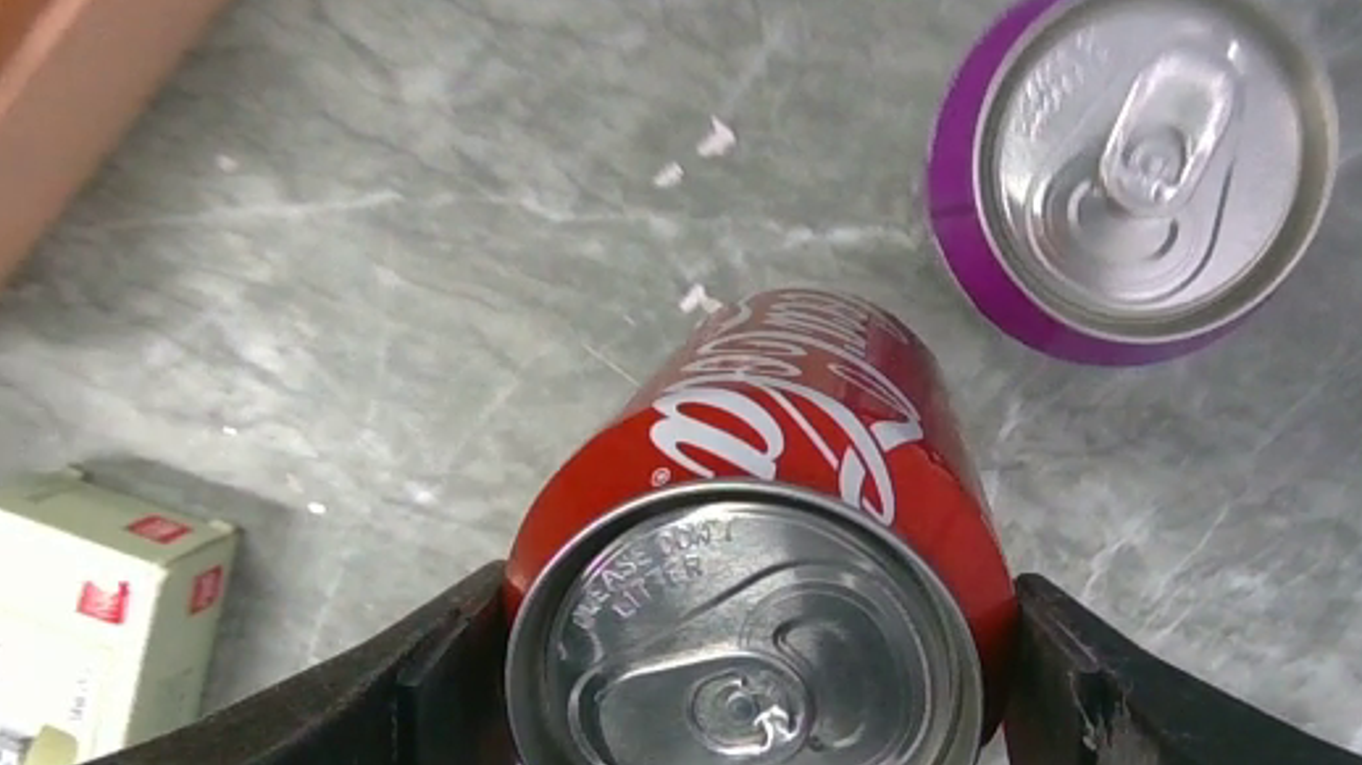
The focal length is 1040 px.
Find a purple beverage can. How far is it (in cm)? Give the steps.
Location: (1134, 156)
Edge pixels: (953, 79), (1304, 254)
Size in the image = √((1304 − 953)² + (254 − 79)²) = 392 px
Actual size ≈ 6.0 cm
Distance = focal length × actual size / size in the image = 1040 × 6.0 / 392 = 15.9 cm
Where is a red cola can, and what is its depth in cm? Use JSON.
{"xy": [758, 587], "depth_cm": 11.1}
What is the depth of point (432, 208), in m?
0.273
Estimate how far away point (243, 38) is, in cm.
26.5
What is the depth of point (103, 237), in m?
0.278
